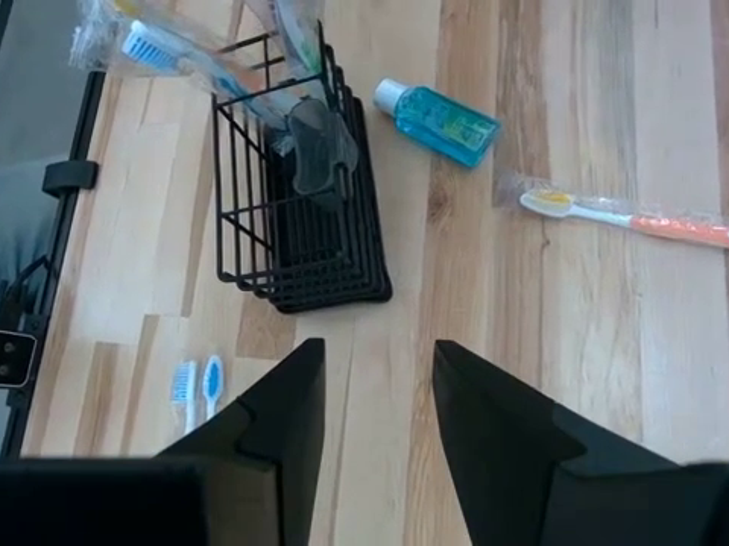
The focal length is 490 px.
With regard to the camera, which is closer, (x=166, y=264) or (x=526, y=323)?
(x=526, y=323)

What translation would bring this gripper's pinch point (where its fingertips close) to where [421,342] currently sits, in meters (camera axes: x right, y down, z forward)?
(0.033, 0.027, 0.219)

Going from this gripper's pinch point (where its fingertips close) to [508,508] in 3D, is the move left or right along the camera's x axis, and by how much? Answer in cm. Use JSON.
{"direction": "right", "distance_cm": 1.6}

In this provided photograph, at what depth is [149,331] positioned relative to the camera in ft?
1.250

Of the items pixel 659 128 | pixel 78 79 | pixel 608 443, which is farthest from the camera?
pixel 78 79

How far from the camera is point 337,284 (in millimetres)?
334

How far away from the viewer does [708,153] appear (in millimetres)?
314

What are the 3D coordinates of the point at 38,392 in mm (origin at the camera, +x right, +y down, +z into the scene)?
(-274, 100, 393)

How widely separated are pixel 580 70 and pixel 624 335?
18.3 cm

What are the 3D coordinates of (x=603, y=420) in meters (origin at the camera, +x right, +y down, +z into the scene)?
(0.138, 0.086, 0.293)

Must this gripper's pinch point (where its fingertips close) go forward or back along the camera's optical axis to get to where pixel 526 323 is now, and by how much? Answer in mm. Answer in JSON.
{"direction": "forward", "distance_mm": 206}

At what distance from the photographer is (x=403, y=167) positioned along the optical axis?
14.24 inches

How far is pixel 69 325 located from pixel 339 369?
24.4cm

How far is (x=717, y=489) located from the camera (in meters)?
0.037

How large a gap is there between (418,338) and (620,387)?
4.77 inches

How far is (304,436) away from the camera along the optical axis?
0.076m

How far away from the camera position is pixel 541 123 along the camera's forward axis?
1.130 feet

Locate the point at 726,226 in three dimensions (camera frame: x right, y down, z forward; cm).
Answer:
(20.9, -2.7, 29.7)

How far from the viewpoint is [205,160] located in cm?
40.8

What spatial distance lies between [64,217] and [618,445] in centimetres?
48.5

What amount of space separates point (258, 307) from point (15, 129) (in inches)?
72.40

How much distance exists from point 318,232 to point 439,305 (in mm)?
103

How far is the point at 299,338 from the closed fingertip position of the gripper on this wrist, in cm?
24.7

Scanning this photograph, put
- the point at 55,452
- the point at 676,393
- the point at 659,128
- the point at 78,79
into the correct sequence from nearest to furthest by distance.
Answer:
the point at 676,393, the point at 659,128, the point at 55,452, the point at 78,79

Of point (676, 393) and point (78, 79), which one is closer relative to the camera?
point (676, 393)

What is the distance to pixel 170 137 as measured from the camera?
16.64 inches

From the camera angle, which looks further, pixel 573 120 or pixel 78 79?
pixel 78 79
